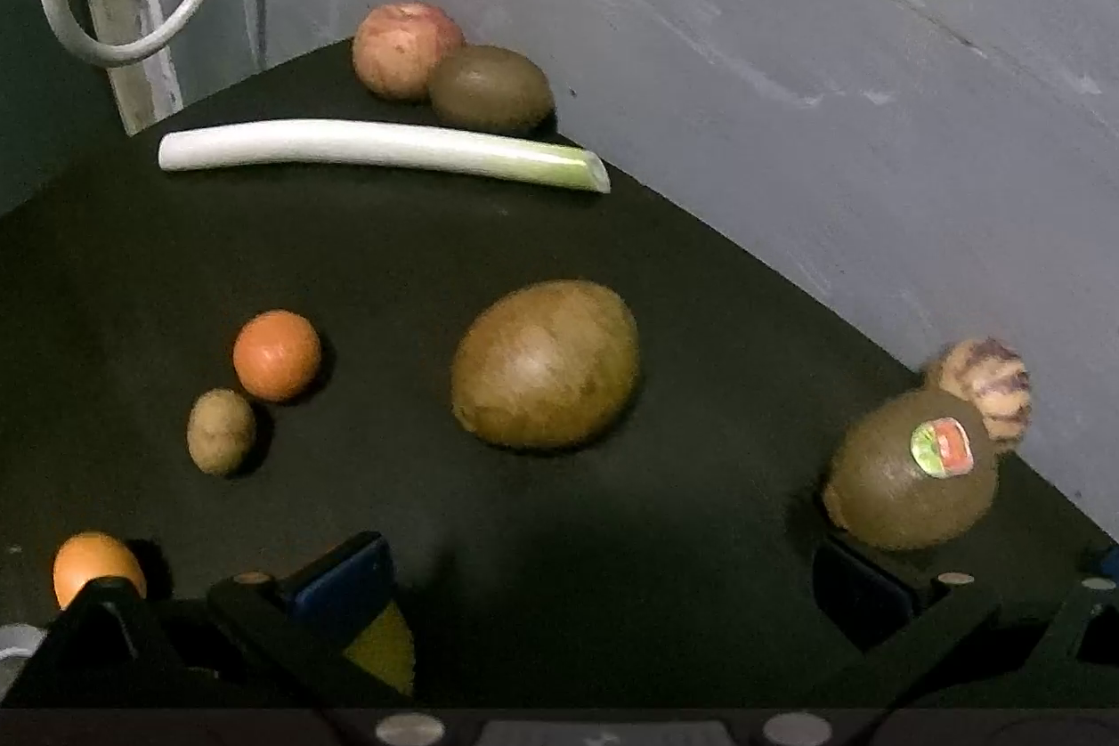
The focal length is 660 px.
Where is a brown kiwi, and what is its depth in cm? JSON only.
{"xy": [545, 369], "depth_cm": 20.6}
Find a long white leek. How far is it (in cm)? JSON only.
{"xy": [278, 141], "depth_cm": 29.8}
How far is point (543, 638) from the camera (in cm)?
19.9
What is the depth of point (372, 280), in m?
0.276
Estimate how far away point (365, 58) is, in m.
0.334
